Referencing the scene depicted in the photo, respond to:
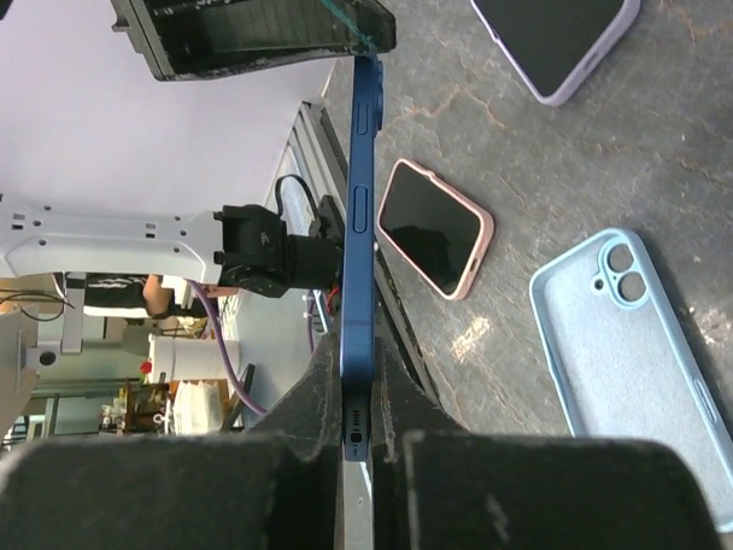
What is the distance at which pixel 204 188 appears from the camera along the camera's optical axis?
0.814 metres

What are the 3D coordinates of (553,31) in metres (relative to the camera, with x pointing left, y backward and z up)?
(-0.120, -0.302, 0.156)

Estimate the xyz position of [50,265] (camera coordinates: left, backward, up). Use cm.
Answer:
(28.2, -41.7, 0.8)

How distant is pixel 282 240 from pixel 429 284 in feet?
0.599

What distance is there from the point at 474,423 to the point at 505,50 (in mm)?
275

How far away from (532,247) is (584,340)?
0.074 meters

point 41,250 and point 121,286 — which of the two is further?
point 121,286

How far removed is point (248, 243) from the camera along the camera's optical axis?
48.1 cm

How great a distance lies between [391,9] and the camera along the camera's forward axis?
520 millimetres

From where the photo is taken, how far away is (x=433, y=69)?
1.442 ft

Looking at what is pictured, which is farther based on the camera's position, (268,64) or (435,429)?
(268,64)

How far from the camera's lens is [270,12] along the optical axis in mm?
166

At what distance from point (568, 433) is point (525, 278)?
0.338ft

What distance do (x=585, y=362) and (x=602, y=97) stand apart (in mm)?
158

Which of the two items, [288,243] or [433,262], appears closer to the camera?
[433,262]

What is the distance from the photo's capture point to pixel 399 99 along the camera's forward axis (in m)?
0.488

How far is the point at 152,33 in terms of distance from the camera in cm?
16.1

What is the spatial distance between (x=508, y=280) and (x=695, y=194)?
0.423 ft

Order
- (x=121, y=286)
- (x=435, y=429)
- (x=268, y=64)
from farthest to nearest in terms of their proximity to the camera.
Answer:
(x=121, y=286), (x=268, y=64), (x=435, y=429)

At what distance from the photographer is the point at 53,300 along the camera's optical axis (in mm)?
771

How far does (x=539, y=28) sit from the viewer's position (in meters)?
0.313

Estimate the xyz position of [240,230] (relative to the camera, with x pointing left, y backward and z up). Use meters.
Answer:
(0.129, -0.484, 0.045)

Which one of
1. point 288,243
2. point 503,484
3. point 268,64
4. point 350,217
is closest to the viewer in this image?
point 503,484
